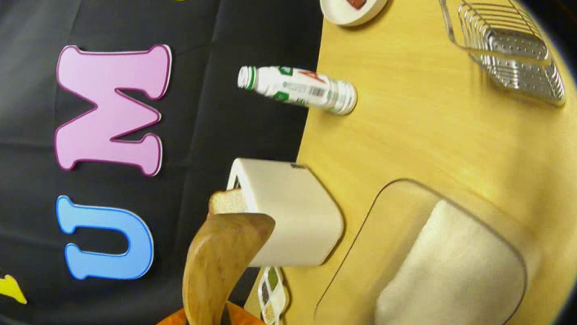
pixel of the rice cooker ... not found
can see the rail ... no
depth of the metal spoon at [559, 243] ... no metal spoon in this image
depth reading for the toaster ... 37.2 centimeters
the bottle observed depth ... 39.0 centimeters
